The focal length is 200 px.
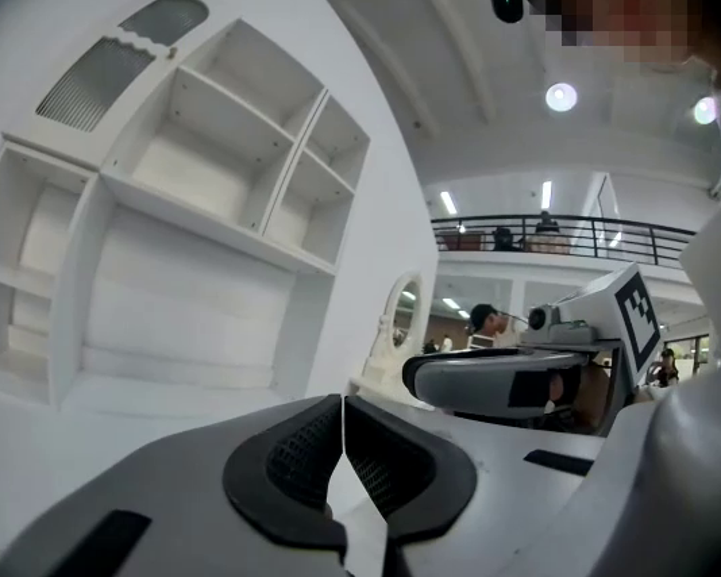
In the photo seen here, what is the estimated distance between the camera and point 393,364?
1.448 meters

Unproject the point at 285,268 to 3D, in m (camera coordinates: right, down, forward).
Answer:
(-0.303, -0.085, 0.795)

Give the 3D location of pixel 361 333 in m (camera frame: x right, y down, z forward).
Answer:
(0.007, 0.279, 1.261)

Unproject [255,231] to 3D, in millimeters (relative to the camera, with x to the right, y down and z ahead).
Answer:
(-271, -152, 485)

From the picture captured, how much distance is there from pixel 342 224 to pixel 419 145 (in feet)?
17.202

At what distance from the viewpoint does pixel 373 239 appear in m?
1.274

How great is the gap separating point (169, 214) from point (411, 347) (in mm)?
1839

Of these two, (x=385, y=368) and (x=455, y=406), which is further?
(x=385, y=368)

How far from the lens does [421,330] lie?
2010mm

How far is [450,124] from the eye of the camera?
3875mm

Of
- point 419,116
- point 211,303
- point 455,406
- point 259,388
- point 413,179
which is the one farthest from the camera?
point 419,116

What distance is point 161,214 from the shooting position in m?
0.389

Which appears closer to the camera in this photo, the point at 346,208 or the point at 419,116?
the point at 346,208

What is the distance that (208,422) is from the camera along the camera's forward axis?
1.286ft

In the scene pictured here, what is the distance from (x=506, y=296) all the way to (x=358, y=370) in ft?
13.592

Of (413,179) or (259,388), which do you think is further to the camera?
(413,179)

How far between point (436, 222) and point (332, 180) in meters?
4.676

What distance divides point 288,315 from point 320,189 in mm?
527

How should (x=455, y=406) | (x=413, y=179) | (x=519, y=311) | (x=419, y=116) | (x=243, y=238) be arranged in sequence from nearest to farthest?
(x=455, y=406)
(x=243, y=238)
(x=413, y=179)
(x=519, y=311)
(x=419, y=116)

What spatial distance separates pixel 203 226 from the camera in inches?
17.54

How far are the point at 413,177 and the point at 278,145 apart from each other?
151.5cm

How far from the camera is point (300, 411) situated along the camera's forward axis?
83 mm

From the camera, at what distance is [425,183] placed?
187.96 inches
